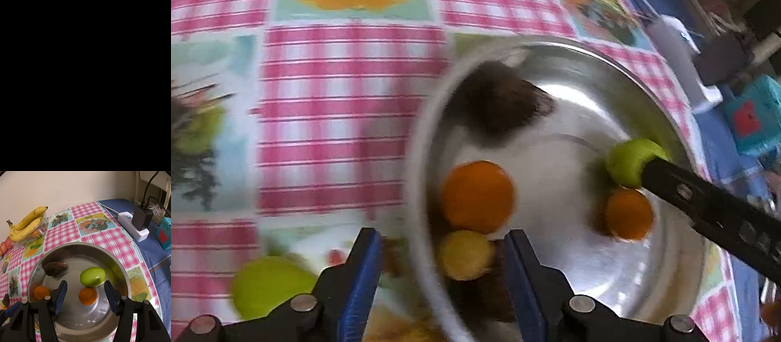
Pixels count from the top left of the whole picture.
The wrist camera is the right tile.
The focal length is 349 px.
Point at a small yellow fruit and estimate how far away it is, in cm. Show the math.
Position in the image: (464, 256)
Edge pixels: (465, 229), (465, 281)
Size in pixels = 281 - 229 = 52 px
True size: about 2.5 cm
Depth = focal length * true size / size in pixels = 349 * 2.5 / 52 = 16.8 cm
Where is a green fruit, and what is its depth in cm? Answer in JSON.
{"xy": [268, 286], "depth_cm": 12.7}
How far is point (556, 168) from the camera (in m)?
0.230
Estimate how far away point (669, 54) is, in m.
0.329
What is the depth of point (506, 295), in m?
0.160
